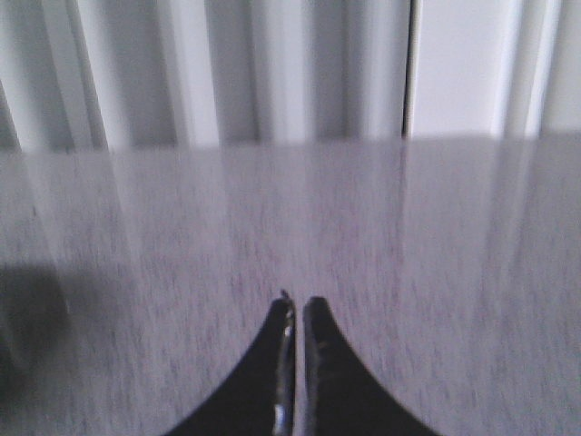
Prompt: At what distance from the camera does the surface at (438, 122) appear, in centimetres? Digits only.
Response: 63.3

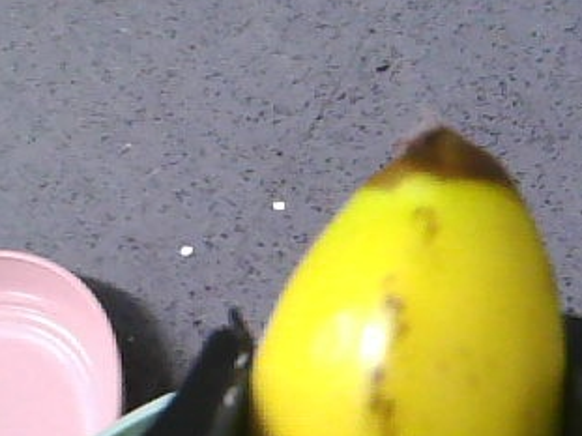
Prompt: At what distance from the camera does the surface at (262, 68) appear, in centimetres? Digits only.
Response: 46.1

